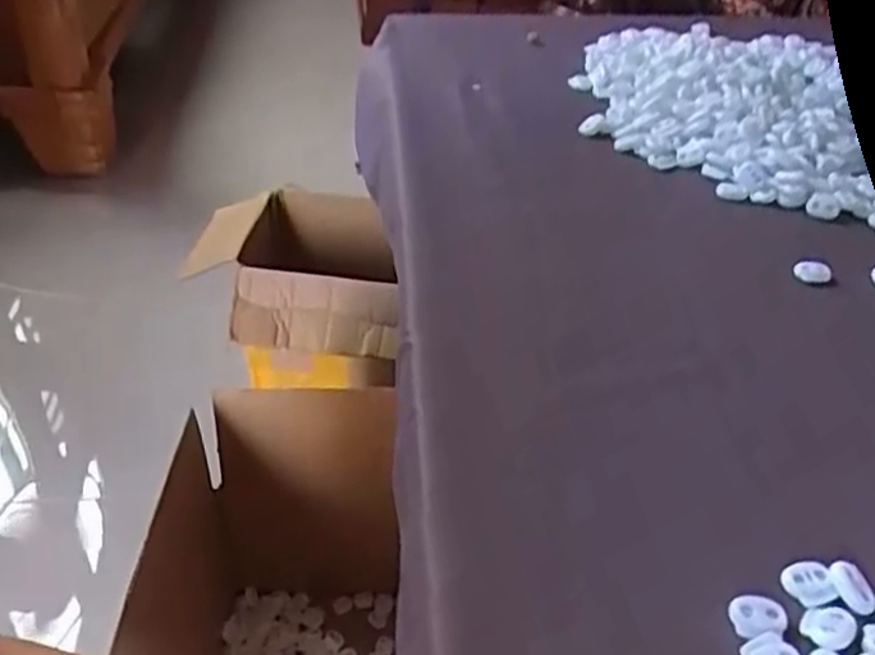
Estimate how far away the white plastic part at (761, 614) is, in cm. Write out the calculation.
Opposite edges: (728, 616), (787, 616)
True span ≈ 2.4 cm
Apparent span = 787 - 728 = 59 px
Focal length ≈ 830 px
Depth = focal length × true span / apparent span = 830 × 2.4 / 59 = 33.8 cm
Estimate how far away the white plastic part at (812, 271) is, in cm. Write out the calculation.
Opposite edges: (793, 271), (832, 274)
True span ≈ 2.5 cm
Apparent span = √((832 - 793)² + (274 - 271)²) = 39 px
Depth = focal length × true span / apparent span = 830 × 2.5 / 39 = 53.2 cm
